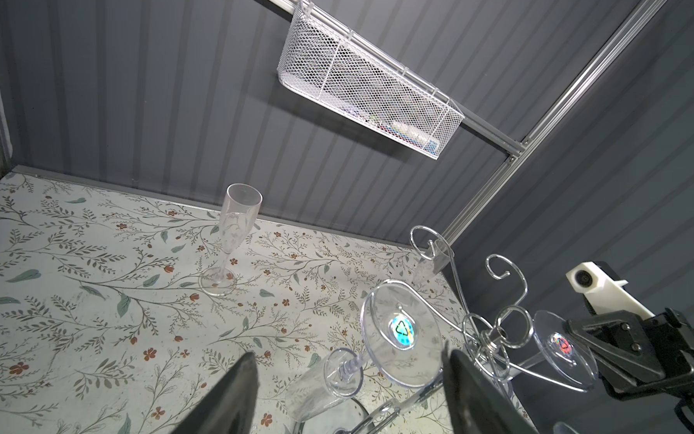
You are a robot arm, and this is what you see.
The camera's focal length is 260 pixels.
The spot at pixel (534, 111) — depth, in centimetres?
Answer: 77.0
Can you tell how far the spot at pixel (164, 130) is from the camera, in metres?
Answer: 0.556
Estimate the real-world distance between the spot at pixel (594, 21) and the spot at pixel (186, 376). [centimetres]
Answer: 112.5
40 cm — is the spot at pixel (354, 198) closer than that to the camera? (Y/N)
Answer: N
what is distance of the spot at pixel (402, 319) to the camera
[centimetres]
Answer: 20.3
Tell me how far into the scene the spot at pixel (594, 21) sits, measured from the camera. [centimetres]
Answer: 64.1
